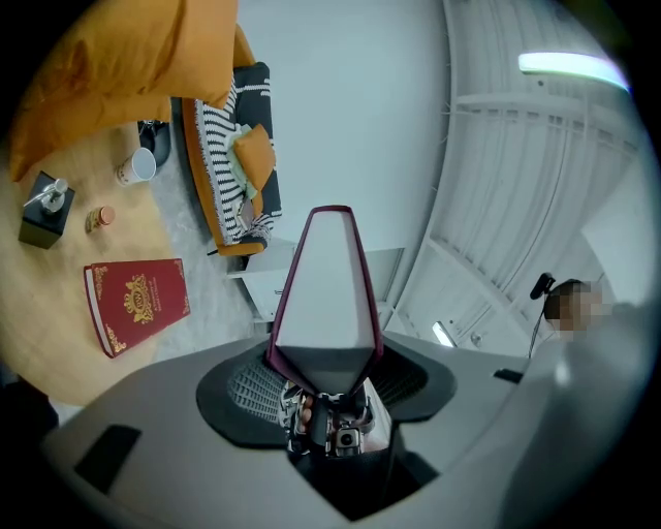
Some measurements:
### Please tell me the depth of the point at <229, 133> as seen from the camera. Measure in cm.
~82.3 cm

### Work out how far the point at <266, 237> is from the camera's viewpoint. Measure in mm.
~1272 mm

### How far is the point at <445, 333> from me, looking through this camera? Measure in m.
~1.712 m

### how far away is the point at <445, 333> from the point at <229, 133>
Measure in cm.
~311.3 cm

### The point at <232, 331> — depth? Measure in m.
~1.437 m

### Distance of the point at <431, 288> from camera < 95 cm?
no

